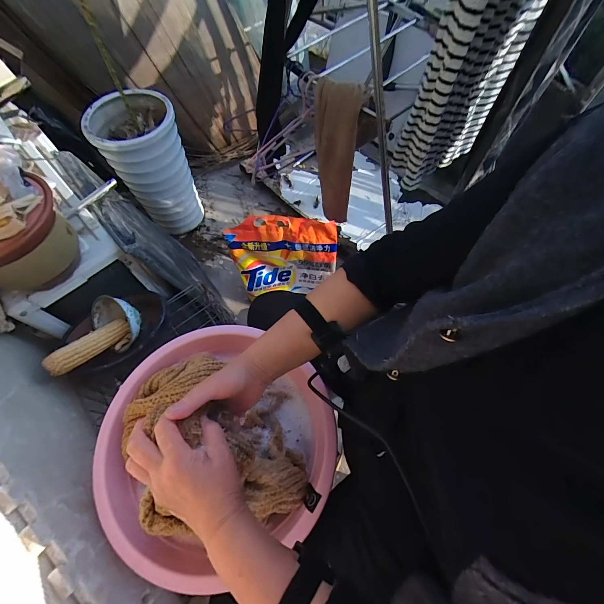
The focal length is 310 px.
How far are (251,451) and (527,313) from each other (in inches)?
13.35

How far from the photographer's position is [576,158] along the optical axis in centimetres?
17.6

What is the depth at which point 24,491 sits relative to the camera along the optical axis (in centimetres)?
39.5

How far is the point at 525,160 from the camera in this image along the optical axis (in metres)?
1.09

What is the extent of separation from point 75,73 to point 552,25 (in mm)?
1407

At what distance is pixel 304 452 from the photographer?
531 millimetres

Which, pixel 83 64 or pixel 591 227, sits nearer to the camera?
pixel 591 227

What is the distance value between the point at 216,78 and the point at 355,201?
29.67 inches

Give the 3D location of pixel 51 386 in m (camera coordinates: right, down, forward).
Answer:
(-0.508, 0.172, 0.631)

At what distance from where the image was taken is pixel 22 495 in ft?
1.28

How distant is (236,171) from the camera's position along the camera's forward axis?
1.49 meters

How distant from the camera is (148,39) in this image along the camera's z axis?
1.06 meters

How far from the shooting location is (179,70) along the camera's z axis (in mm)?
1174

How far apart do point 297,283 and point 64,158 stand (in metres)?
0.69

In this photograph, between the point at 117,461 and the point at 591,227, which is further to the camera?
the point at 117,461

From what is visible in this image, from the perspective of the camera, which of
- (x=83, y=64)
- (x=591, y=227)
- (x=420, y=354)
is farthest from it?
(x=83, y=64)

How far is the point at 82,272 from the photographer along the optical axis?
2.034ft

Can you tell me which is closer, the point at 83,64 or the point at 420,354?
the point at 420,354

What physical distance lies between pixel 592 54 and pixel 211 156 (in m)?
1.40

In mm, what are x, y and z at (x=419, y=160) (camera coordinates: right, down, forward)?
(253, -306, 670)

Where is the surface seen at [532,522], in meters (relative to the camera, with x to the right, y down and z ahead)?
(0.136, 0.130, 0.184)

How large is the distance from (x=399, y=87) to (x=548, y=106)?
53.5 cm

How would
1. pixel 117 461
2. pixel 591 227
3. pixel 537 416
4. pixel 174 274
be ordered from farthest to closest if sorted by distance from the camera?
1. pixel 174 274
2. pixel 117 461
3. pixel 537 416
4. pixel 591 227
